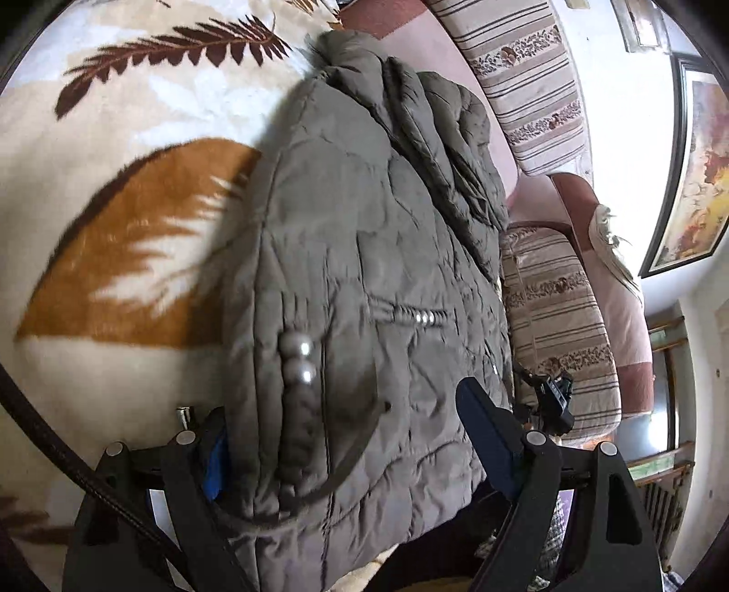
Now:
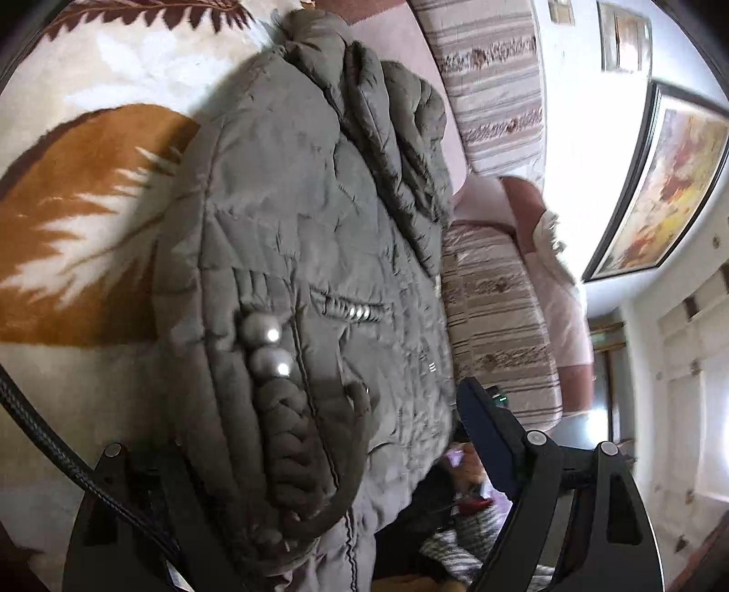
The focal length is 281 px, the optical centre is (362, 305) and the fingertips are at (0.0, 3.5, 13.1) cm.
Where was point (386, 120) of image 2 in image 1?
[432, 132]
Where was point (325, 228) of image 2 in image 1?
[389, 243]
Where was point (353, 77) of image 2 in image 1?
[395, 94]
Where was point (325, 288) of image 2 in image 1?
[392, 299]
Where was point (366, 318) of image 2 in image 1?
[432, 324]
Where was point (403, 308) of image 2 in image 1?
[466, 313]
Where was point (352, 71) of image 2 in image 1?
[393, 88]
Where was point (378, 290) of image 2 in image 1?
[441, 297]
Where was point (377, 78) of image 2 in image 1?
[417, 92]
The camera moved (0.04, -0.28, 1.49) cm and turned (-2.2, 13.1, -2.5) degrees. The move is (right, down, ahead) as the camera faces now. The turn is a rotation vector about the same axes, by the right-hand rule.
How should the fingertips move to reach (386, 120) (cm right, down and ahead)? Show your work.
Match in image 1: (432, 132)
Lens distortion: too large to triangulate
Depth by eye ~ 23.6 cm
Right of the camera ~ 2.4 cm
Down from the camera ~ -18.5 cm
Offset = (right, down, depth) - fingertips = (2.4, -18.5, 23.6) - (0.0, 3.5, 13.1) = (2.4, -22.0, 10.5) cm
Would the fingertips close on that exact spot? no
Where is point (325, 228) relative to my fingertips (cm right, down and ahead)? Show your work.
Match in image 1: (389, 243)
Lens distortion: small
Corrected for the turn = (389, 243) rotated by (2.2, -13.1, 2.5) degrees = (327, 231)
Disparity in y = 231 - 228 = 3 px, too small to triangulate
Depth by eye ~ 16.4 cm
Right of the camera = (x - centre x) * depth / focal length = (325 - 362) * 16.4 / 281 = -2.2 cm
Down from the camera = (y - centre y) * depth / focal length = (228 - 305) * 16.4 / 281 = -4.5 cm
Offset = (right, down, depth) - fingertips = (-2.2, -4.5, 16.4) - (0.0, 3.5, 13.1) = (-2.2, -8.0, 3.3) cm
Would the fingertips close on that exact spot? no
